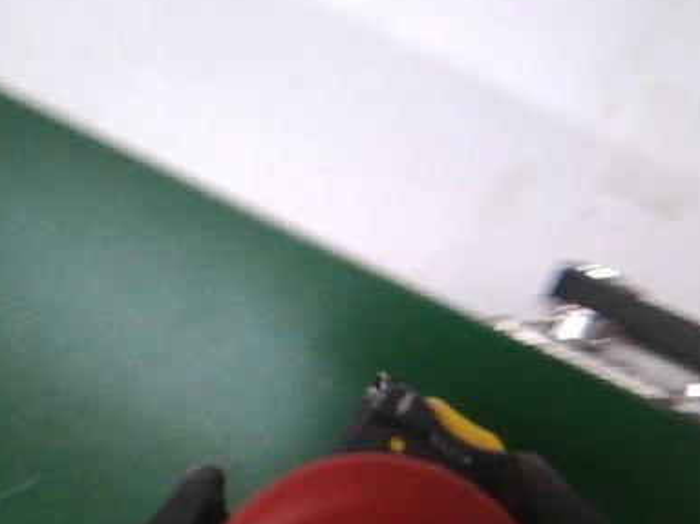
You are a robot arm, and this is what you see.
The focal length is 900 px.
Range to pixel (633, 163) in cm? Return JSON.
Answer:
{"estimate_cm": 29.1}
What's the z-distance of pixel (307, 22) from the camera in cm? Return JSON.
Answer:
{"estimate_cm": 30.0}
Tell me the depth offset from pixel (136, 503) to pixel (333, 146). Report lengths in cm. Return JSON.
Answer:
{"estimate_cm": 7.2}
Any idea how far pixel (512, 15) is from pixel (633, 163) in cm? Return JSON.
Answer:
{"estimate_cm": 6.2}
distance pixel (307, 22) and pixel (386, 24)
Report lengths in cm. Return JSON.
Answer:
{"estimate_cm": 2.6}
